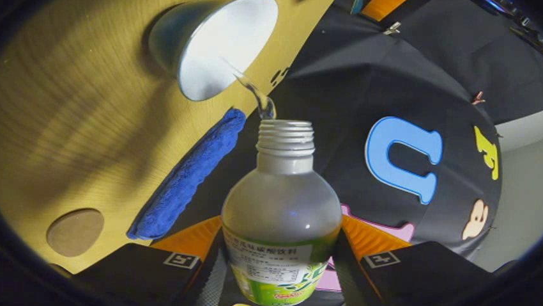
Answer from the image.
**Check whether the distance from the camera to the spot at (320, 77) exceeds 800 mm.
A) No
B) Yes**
A)

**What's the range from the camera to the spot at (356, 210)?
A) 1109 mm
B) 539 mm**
B)

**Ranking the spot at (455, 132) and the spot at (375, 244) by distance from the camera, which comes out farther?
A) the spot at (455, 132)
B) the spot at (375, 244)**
A)

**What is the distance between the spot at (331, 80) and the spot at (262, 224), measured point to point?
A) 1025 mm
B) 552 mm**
B)

